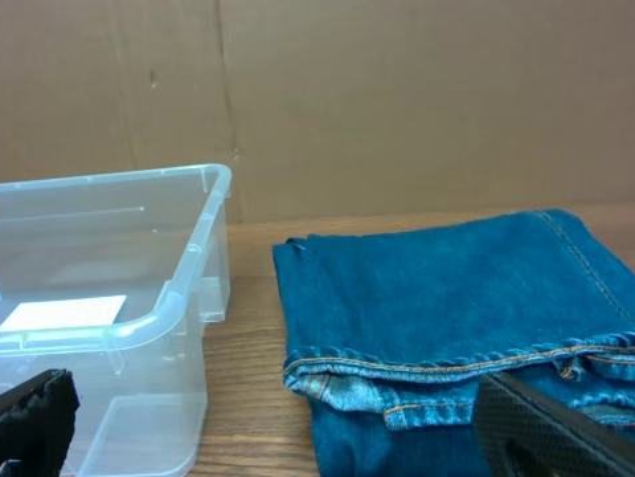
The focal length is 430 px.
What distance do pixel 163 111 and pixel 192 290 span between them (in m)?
0.416

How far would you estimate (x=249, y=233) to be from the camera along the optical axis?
60.9 centimetres

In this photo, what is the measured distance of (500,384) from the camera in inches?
3.57

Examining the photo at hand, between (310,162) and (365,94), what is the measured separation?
0.116 metres

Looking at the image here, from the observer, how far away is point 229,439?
302mm

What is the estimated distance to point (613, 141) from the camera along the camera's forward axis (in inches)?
24.00

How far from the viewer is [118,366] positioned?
20.3 centimetres

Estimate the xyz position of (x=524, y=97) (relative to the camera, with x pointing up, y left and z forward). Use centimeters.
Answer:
(18.3, -26.7, 58.3)

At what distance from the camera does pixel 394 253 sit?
42.0 centimetres

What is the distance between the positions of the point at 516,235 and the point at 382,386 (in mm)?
230

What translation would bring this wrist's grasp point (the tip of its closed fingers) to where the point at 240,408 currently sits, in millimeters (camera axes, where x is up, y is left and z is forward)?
(-97, 50, 232)

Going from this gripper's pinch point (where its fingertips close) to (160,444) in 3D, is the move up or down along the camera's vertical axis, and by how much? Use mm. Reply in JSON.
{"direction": "down", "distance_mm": 93}

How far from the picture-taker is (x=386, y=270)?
15.53 inches

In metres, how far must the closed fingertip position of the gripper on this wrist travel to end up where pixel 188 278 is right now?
0.160

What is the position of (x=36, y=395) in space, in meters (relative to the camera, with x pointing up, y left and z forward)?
(-0.029, 0.053, 0.075)

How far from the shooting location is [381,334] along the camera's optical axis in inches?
12.45

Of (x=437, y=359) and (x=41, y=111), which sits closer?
(x=437, y=359)

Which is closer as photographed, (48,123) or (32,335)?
(32,335)

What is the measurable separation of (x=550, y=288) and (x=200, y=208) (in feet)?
1.061

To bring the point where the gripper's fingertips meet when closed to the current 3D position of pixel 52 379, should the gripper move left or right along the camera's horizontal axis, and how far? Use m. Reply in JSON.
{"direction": "left", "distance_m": 0.043}

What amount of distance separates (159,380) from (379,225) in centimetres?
43.1

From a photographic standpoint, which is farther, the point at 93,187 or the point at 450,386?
the point at 93,187

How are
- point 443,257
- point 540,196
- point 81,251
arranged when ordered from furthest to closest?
point 540,196
point 81,251
point 443,257

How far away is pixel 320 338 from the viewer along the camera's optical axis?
287 mm

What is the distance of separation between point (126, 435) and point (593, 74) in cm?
65.1

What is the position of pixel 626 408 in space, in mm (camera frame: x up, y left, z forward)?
(-100, -181, 272)

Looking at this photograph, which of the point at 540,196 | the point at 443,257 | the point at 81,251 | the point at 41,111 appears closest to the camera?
the point at 443,257
